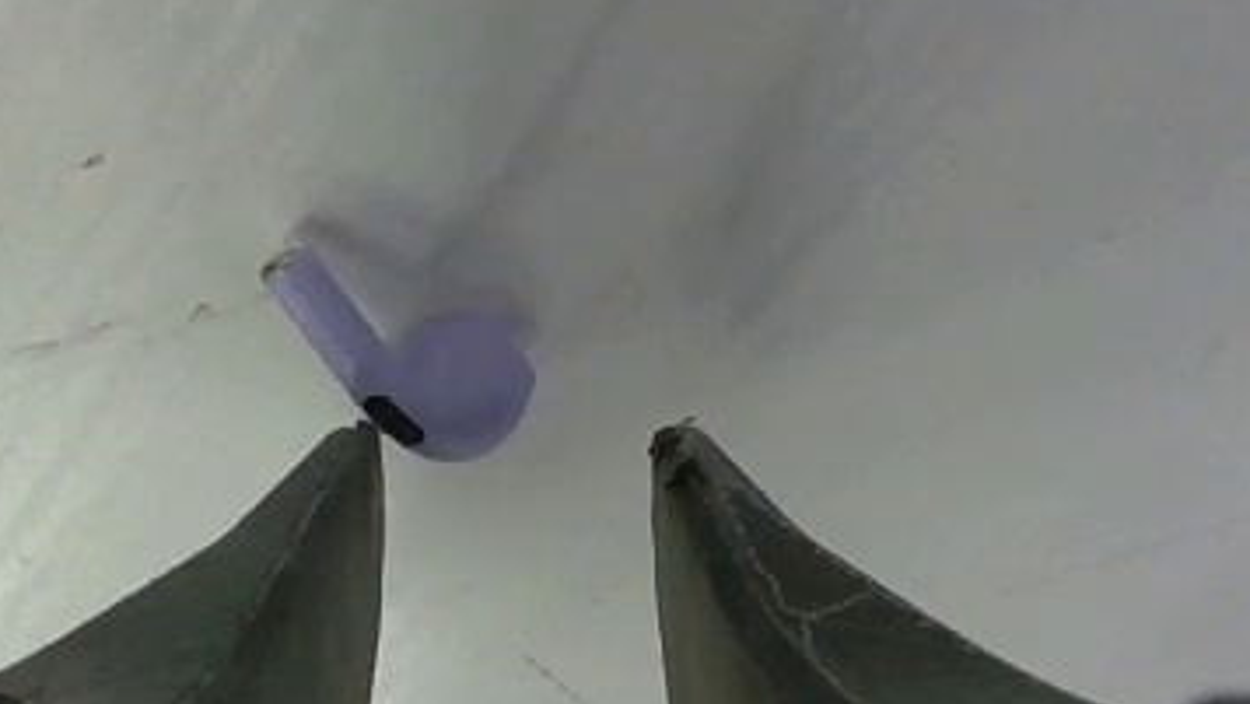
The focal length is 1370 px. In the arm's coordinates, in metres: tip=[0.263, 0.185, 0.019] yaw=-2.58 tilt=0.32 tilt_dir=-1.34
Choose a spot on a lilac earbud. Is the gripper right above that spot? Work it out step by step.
Lilac earbud: at (446, 390)
Spot straight below the gripper: (514, 428)
Offset right in the picture ≈ -0.007 m
Offset up in the picture ≈ 0.006 m
Picture right, in the arm's axes = (cos(yaw), sin(yaw)) = (cos(-2.58), sin(-2.58)) = (-0.846, -0.533)
Picture up, in the arm's axes = (-sin(yaw), cos(yaw)) = (0.533, -0.846)
Move = offset right * picture right + offset up * picture up = -0.007 * (-0.846, -0.533) + 0.006 * (0.533, -0.846) = (0.009, -0.001) m
Target = tip + move = (0.263, 0.185) + (0.009, -0.001) = (0.272, 0.184) m
Length of the move = sqrt(0.009^2 + (-0.001)^2) = 0.009 m
Lined up (within 0.02 m)? 0.009 < 0.02, so yes
